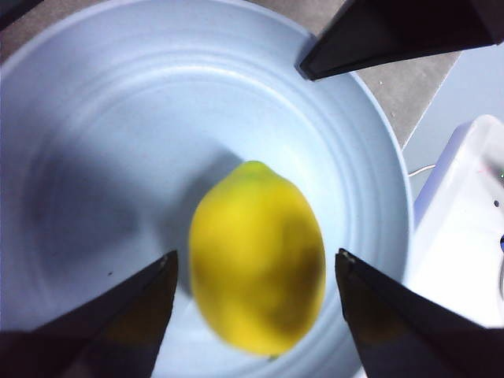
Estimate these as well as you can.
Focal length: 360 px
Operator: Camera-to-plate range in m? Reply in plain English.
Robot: About 0.189 meters.
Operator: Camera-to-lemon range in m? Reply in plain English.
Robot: About 0.134 meters.
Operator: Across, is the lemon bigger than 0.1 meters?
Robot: no
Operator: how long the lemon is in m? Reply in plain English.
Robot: Approximately 0.083 meters.
